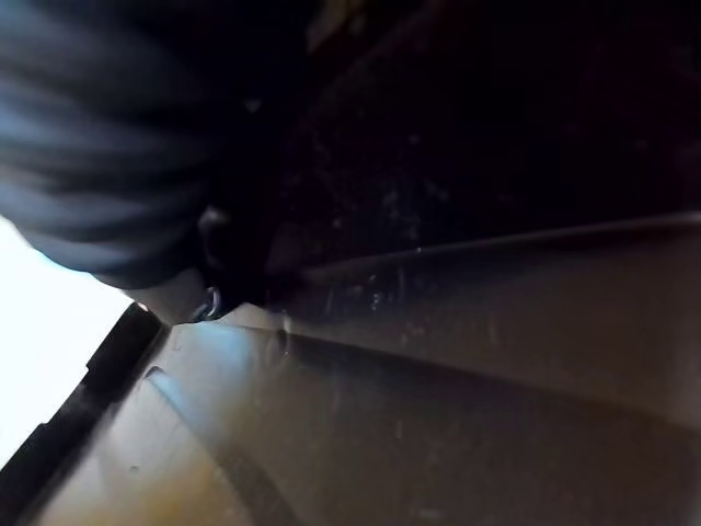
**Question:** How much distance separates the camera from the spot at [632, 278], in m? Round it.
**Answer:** About 0.05 m.

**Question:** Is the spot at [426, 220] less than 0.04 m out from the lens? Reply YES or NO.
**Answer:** NO

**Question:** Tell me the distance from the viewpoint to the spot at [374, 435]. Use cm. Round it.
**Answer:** It's about 6 cm away.

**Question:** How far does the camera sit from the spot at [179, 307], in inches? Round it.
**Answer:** It's roughly 4 in from the lens.

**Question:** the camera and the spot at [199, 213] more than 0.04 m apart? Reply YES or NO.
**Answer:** YES

